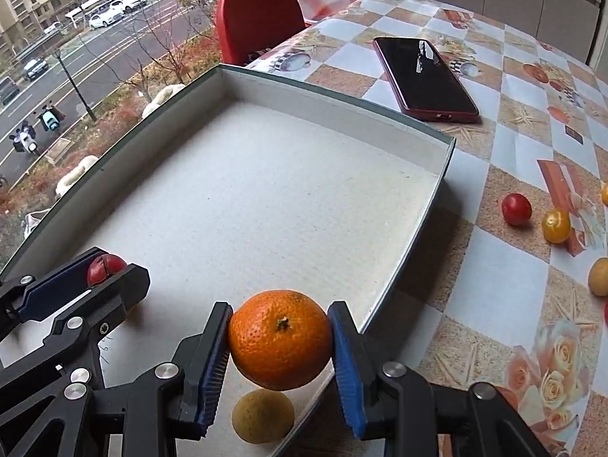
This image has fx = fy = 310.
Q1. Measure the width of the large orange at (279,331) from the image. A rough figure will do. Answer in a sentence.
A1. A grasp on the large orange at (279,331) requires a jaw opening of about 3 cm.

